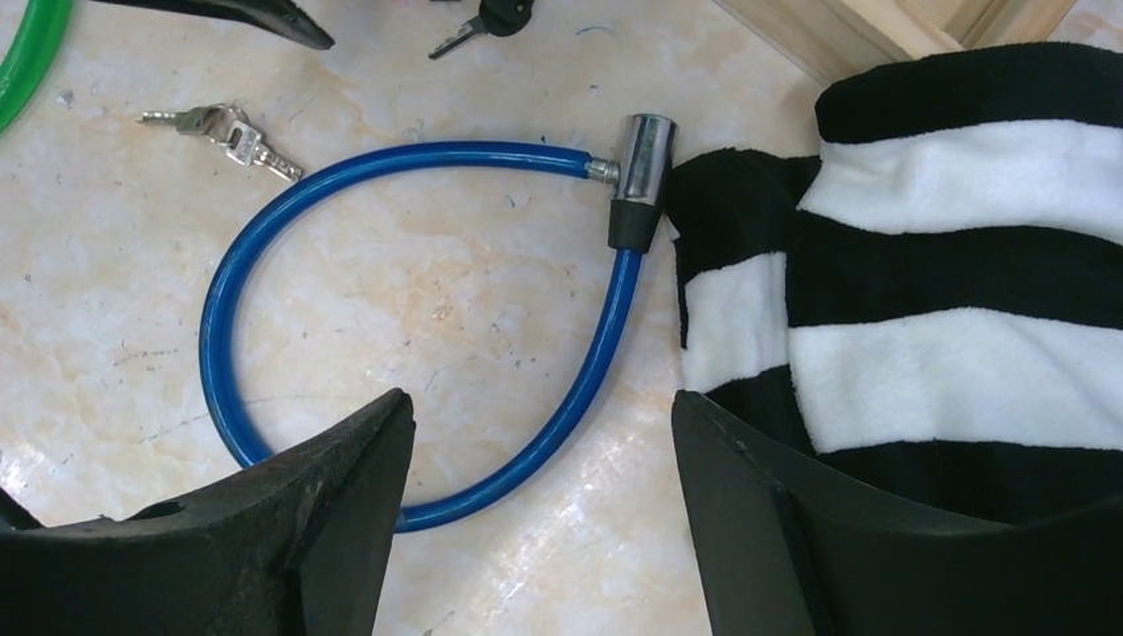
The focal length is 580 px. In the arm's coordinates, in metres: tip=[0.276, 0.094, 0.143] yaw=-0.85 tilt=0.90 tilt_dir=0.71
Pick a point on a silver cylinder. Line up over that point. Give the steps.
Silver cylinder: pixel (649, 135)
Where the gripper would land: (546, 373)
Error right in the image ~ 0.045 m
Error up in the image ~ 0.107 m
Image right, in the arm's axes = (cos(yaw), sin(yaw)) = (cos(-0.85), sin(-0.85)) = (0.660, -0.751)
Image up, in the arm's axes = (-sin(yaw), cos(yaw)) = (0.751, 0.660)
Move = error right * image right + error up * image up = 0.045 * (0.660, -0.751) + 0.107 * (0.751, 0.660) = (0.110, 0.037) m
New position = tip + move = (0.276, 0.094) + (0.110, 0.037) = (0.386, 0.131) m
Length of the move = sqrt(0.110**2 + 0.037**2) = 0.116 m
Lined up to begin with (within 0.02 m)? 0.116 >= 0.02, so no
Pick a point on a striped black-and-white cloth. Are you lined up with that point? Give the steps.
Striped black-and-white cloth: pixel (902, 261)
Where the gripper would land: (546, 373)
Error right in the image ~ 0.157 m
Error up in the image ~ 0.051 m
Image right, in the arm's axes = (cos(yaw), sin(yaw)) = (cos(-0.85), sin(-0.85)) = (0.660, -0.751)
Image up, in the arm's axes = (-sin(yaw), cos(yaw)) = (0.751, 0.660)
Move = error right * image right + error up * image up = 0.157 * (0.660, -0.751) + 0.051 * (0.751, 0.660) = (0.142, -0.084) m
New position = tip + move = (0.276, 0.094) + (0.142, -0.084) = (0.418, 0.010) m
Length of the move = sqrt(0.142**2 + (-0.084)**2) = 0.165 m
Lined up (within 0.02 m)? 0.165 >= 0.02, so no
